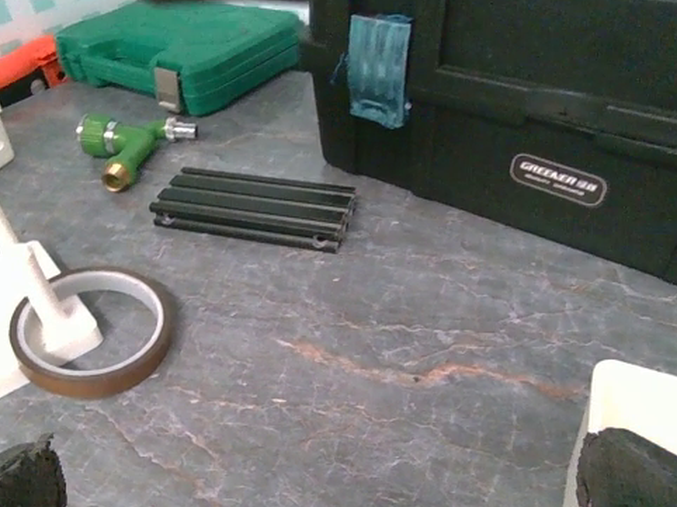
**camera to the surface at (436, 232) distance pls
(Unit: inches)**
The depth is 16.2 in.

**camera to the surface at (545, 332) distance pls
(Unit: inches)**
The depth is 13.2 in.

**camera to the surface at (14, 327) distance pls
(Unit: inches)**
The depth is 12.0 in.

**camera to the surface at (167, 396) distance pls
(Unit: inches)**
The depth is 12.0 in.

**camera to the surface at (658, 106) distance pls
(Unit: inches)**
The depth is 11.9 in.

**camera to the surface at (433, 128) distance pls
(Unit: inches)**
The depth is 15.4 in.

